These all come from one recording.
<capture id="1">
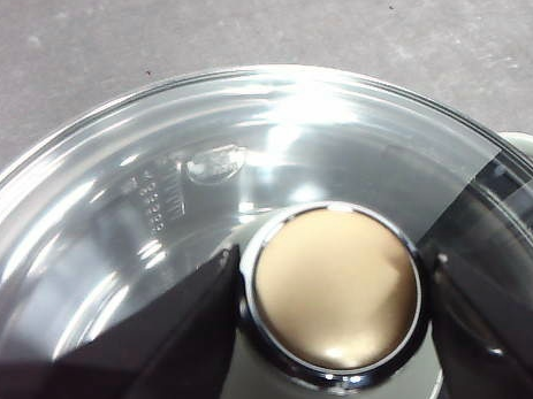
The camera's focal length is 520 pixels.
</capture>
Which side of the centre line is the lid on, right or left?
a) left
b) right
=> a
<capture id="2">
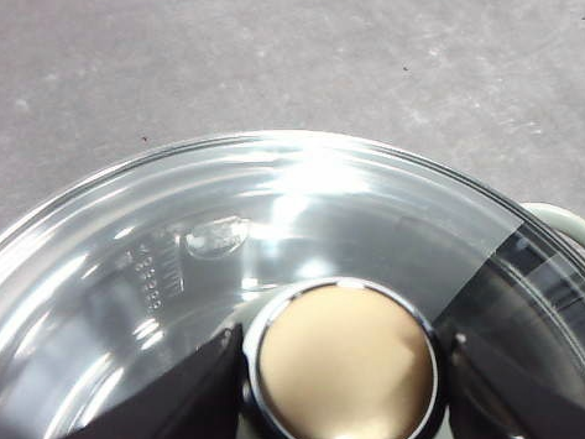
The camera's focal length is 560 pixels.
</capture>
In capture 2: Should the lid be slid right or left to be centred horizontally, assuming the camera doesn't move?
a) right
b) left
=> a
